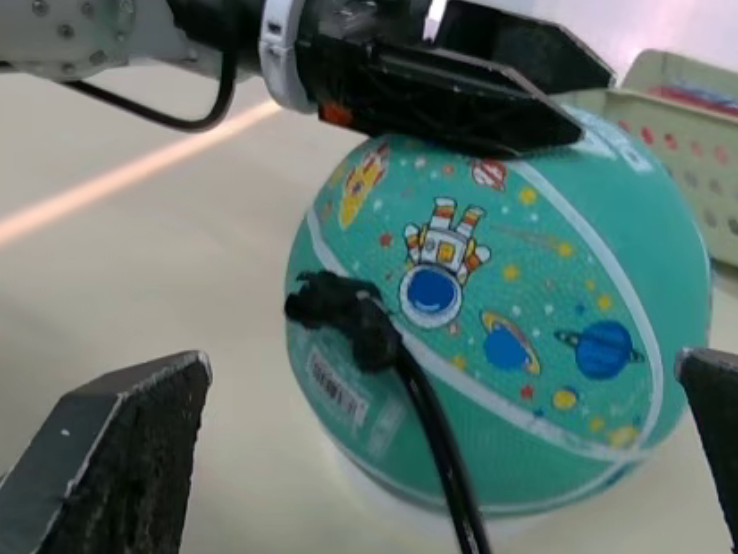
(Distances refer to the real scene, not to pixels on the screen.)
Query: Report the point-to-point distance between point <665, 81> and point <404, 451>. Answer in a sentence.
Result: In the real scene, point <665, 81> and point <404, 451> are separated by 65.9 centimeters, point to point.
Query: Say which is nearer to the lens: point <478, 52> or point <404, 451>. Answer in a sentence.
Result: Weighing point <478, 52> against point <404, 451> for camera distance, the nearer is point <404, 451>.
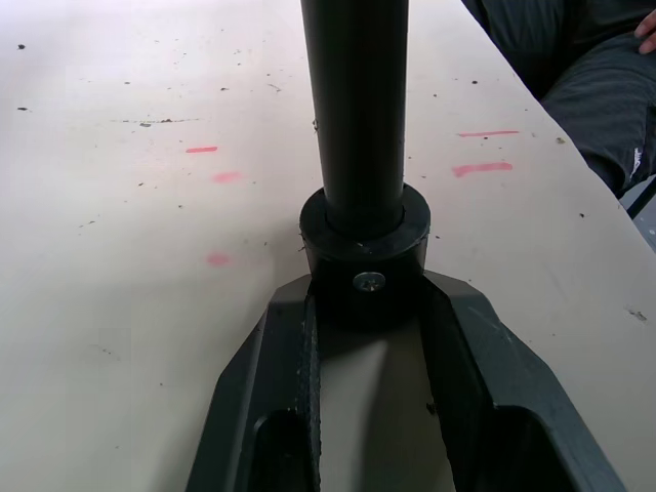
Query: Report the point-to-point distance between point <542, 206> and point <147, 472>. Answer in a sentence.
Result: In the real scene, point <542, 206> and point <147, 472> are separated by 12.6 centimeters, point to point.
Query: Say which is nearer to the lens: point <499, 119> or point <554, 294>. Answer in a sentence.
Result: Weighing point <499, 119> against point <554, 294> for camera distance, the nearer is point <554, 294>.
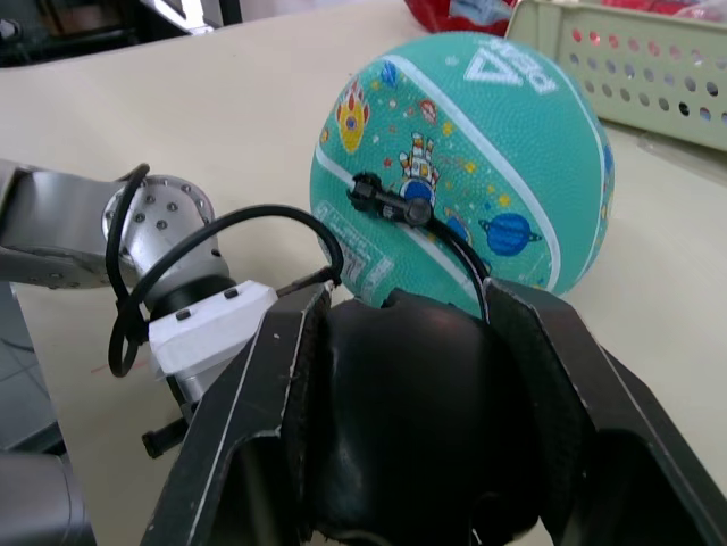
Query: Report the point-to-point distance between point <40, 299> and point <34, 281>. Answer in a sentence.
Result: In the real scene, point <40, 299> and point <34, 281> are separated by 8.7 centimeters, point to point.
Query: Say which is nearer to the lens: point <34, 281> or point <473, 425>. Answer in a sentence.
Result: Weighing point <34, 281> against point <473, 425> for camera distance, the nearer is point <473, 425>.
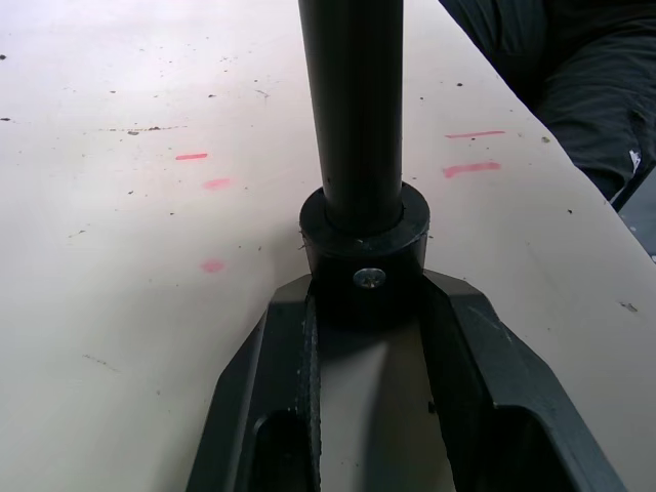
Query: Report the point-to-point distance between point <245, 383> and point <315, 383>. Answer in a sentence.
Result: In the real scene, point <245, 383> and point <315, 383> are separated by 1.4 centimeters, point to point.
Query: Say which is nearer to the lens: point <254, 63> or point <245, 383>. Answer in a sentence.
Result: Weighing point <254, 63> against point <245, 383> for camera distance, the nearer is point <245, 383>.
